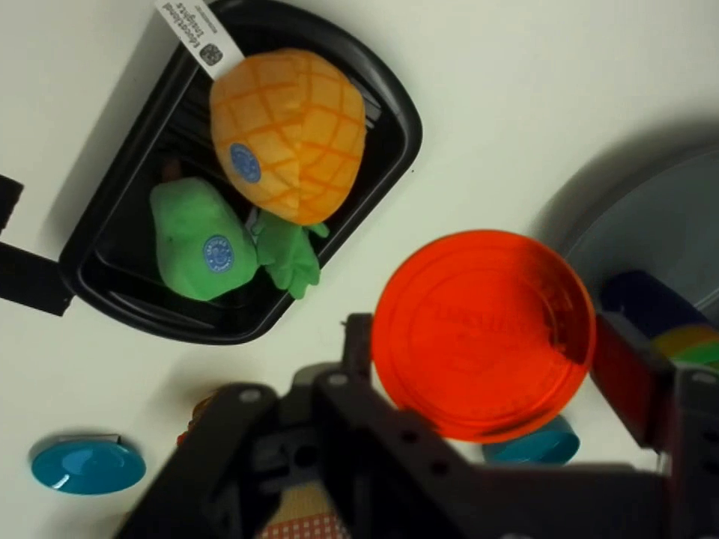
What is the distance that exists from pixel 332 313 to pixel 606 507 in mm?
400

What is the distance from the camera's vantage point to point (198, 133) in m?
0.346

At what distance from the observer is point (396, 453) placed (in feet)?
0.295

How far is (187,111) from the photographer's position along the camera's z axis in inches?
13.13

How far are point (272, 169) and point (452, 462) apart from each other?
0.222m

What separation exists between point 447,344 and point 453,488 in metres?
0.086

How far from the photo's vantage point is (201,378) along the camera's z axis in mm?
505

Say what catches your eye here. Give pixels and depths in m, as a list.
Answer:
- tag (198, 36): 0.279 m
- orange disc (472, 329): 0.166 m

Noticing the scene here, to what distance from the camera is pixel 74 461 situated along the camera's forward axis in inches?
21.07

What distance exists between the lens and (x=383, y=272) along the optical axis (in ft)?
1.511

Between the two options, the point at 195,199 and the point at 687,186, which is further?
the point at 687,186

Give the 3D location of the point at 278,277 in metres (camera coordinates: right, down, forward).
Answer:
(-0.056, 0.005, 0.380)

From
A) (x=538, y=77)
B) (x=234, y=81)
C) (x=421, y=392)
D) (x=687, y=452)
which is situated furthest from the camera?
(x=538, y=77)

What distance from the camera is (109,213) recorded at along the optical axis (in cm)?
34.8

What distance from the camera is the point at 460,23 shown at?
1.113 ft

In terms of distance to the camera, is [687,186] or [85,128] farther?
[687,186]

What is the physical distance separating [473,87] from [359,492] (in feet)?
1.056

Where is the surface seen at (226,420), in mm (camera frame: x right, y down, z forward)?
(-26, 29, 107)
